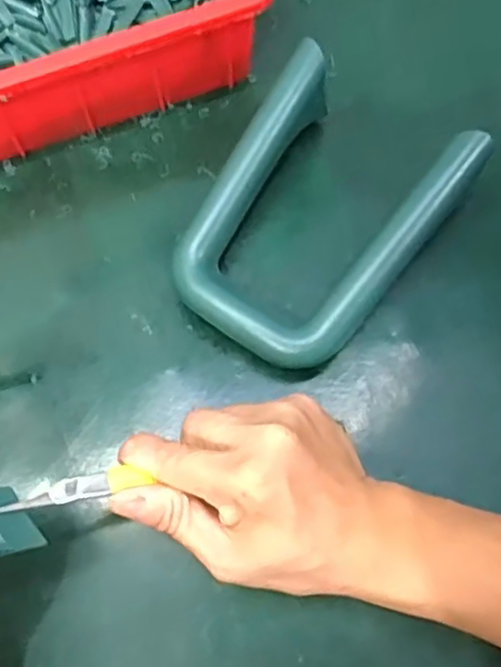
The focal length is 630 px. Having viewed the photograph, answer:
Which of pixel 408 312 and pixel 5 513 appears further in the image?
pixel 408 312

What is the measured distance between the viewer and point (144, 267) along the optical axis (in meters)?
0.38

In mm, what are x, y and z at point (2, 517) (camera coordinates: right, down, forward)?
(-105, 77, 257)

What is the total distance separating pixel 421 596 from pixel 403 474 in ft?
0.26

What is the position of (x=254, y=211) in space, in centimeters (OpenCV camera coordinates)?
(0.2, -7.6, 39.6)

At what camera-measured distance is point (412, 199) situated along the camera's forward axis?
1.132ft

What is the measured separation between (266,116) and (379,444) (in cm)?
19.2

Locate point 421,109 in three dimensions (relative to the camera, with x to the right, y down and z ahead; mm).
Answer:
(111, -147, 428)

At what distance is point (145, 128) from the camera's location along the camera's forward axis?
0.41 metres

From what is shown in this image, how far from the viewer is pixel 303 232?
1.241 ft

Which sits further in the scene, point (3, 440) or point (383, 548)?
point (3, 440)

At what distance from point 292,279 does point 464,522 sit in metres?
0.16

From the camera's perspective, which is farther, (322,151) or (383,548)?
(322,151)

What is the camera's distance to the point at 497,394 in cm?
36.5

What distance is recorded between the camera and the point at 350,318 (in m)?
0.34

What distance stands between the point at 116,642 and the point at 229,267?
8.55 inches

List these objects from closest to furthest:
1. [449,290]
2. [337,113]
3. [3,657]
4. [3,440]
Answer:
[3,657] < [3,440] < [449,290] < [337,113]

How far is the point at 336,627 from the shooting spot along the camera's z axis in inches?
12.32

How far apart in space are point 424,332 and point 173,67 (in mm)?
217

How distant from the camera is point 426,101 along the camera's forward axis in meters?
0.43

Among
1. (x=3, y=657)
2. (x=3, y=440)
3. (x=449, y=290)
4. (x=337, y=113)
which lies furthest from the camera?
(x=337, y=113)

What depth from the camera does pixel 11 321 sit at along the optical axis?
1.184 feet

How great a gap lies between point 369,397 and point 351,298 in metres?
0.06
